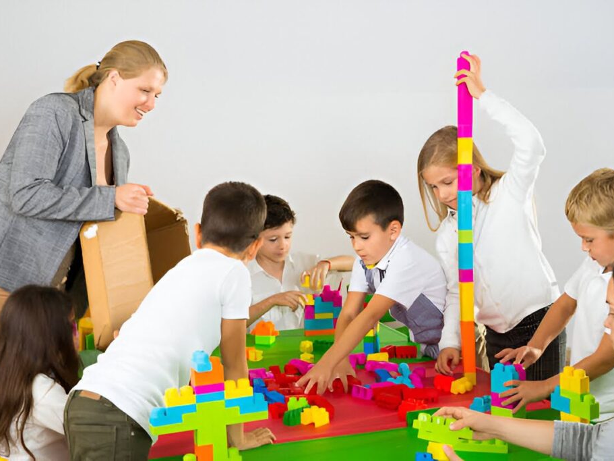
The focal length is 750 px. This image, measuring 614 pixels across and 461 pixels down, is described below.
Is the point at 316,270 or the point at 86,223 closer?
the point at 86,223

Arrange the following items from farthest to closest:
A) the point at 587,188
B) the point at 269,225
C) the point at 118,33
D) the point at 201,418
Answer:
the point at 118,33 → the point at 269,225 → the point at 587,188 → the point at 201,418

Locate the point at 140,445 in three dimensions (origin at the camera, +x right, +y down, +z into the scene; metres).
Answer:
(-0.32, 0.42, 1.47)

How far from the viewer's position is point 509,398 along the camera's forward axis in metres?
1.61

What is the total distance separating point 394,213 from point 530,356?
0.54 metres

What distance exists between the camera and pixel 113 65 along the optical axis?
2.08 m

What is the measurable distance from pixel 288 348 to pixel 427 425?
3.19ft

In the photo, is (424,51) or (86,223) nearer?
(86,223)

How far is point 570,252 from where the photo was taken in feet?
13.3

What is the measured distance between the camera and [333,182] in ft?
12.5

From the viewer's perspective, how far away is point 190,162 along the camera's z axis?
3625mm

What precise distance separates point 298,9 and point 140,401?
2.64 m

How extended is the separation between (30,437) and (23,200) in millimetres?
629

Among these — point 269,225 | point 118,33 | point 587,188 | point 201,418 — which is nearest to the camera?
point 201,418

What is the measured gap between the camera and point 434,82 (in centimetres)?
386

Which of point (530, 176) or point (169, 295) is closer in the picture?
point (169, 295)

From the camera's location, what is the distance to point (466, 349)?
1.93m

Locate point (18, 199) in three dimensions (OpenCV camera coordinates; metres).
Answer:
(-0.75, -0.08, 1.95)

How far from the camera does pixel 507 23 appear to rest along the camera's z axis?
12.8 feet

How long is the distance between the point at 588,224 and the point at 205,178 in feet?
7.20

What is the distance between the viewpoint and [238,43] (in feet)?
11.8

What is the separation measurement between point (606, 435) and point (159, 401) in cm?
83

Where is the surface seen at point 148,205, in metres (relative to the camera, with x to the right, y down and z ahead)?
(-0.49, -0.08, 2.35)
